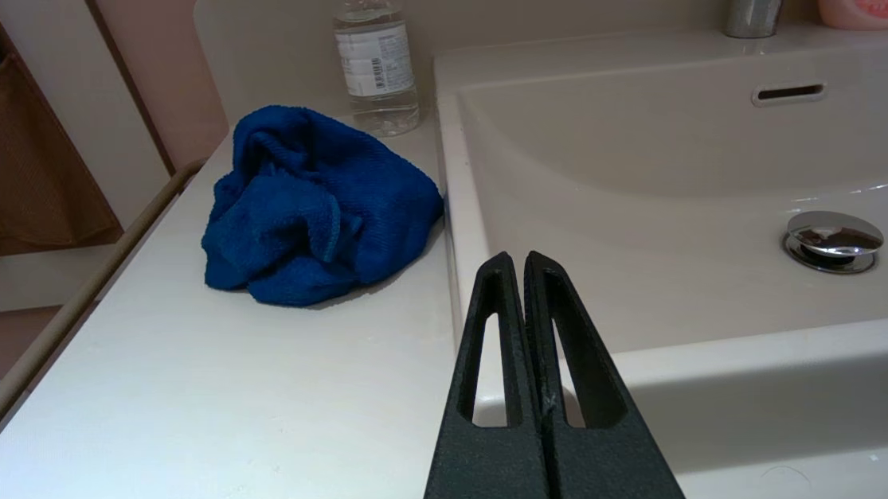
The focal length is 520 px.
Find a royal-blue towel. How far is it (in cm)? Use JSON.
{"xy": [314, 207], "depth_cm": 28.5}
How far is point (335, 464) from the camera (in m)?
0.222
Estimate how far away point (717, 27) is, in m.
0.533
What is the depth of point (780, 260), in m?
0.404
